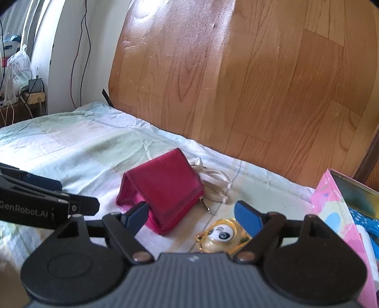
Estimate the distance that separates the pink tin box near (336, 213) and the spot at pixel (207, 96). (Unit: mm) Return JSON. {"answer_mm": 320}
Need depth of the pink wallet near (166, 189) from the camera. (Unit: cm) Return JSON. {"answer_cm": 17.5}
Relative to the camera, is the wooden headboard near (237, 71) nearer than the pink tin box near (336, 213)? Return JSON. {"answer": false}
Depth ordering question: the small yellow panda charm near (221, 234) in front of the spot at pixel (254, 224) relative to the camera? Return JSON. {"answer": false}
